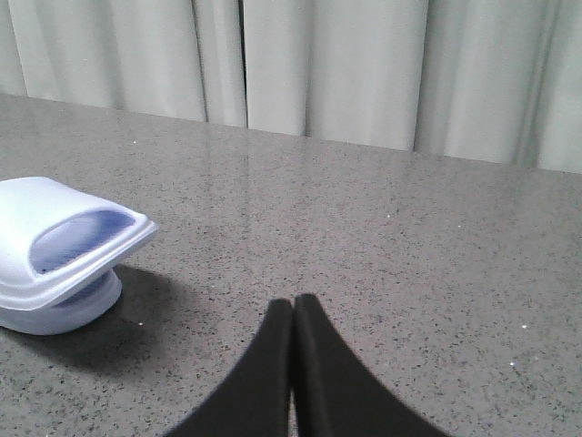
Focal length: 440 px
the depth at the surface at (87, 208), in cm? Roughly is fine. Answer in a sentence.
The range from the camera to the surface at (87, 208) is 30 cm.
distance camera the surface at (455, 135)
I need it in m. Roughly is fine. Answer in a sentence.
In camera coordinates, the surface at (455, 135) has a depth of 0.64 m.
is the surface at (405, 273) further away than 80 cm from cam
No
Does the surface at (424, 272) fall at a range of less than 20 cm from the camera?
No
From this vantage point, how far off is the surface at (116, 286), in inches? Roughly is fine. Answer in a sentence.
The surface at (116, 286) has a depth from the camera of 14 in.
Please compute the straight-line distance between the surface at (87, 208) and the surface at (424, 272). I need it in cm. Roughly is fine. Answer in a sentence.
The actual distance between the surface at (87, 208) and the surface at (424, 272) is close to 28 cm.
